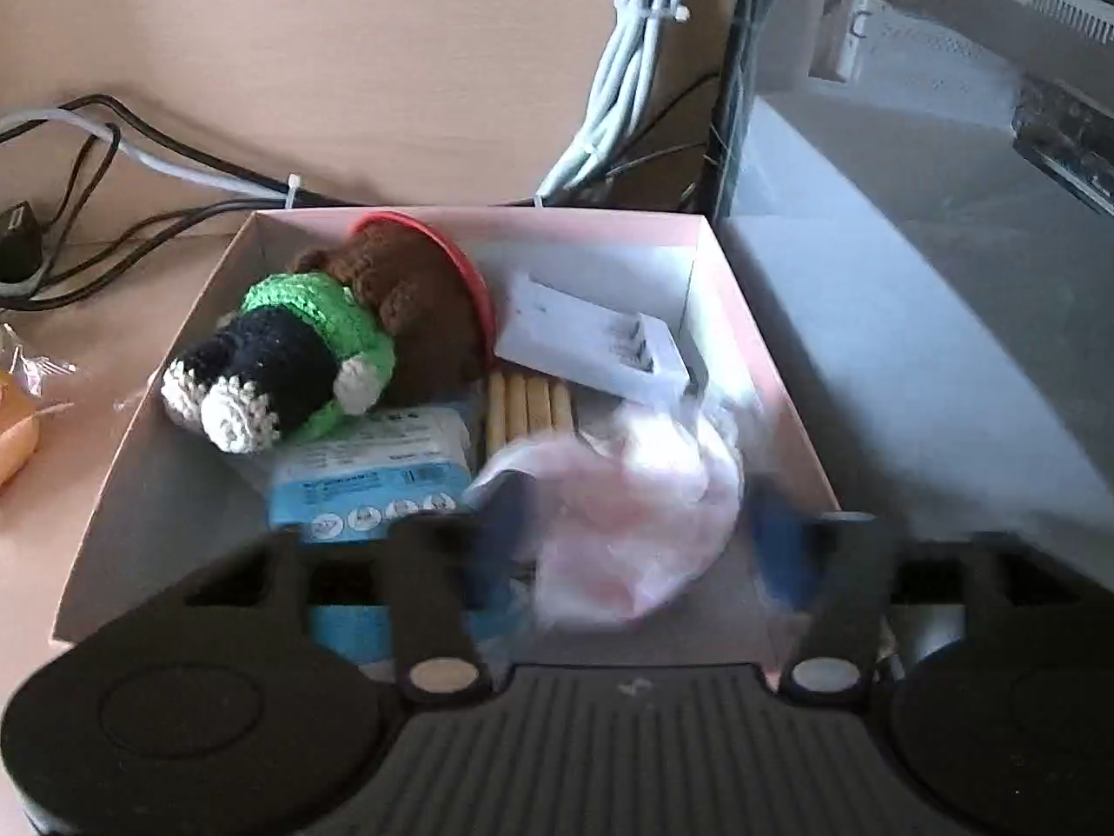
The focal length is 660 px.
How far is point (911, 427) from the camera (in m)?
0.163
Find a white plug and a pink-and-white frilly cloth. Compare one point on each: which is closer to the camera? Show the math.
White plug: at (597, 346), depth ~ 25.5 cm
Pink-and-white frilly cloth: at (627, 520), depth ~ 12.7 cm
Compare the depths: 12.7 < 25.5
Answer: pink-and-white frilly cloth
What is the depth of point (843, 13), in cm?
23.0
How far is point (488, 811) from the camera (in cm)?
3.9
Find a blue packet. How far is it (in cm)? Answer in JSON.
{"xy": [371, 472], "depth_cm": 17.0}
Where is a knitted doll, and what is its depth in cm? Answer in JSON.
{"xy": [297, 350], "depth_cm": 16.9}
